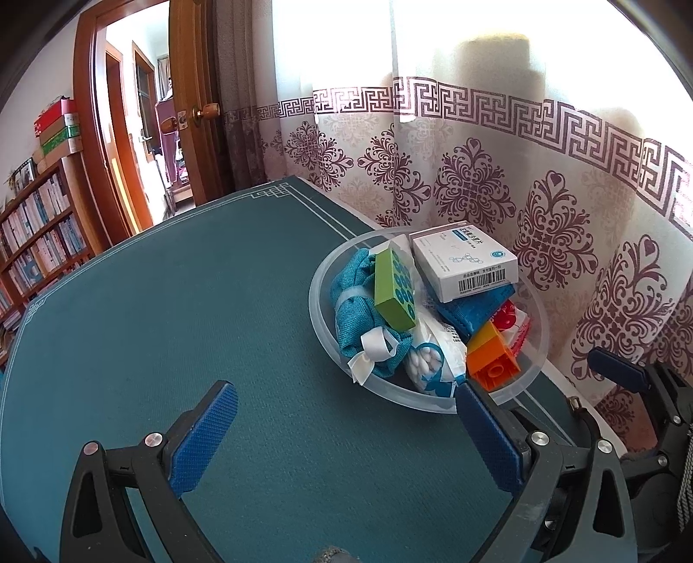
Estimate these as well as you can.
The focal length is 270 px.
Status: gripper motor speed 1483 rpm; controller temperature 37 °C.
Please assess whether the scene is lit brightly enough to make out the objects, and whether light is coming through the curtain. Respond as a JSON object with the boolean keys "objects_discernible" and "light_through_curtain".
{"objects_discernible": true, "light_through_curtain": true}
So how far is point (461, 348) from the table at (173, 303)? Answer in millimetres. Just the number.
306
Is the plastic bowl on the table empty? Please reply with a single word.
No
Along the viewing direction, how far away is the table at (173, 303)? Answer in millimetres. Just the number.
272
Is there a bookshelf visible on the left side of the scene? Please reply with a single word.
Yes
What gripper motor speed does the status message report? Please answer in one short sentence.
The reported gripper motor speed is 1483 rpm.
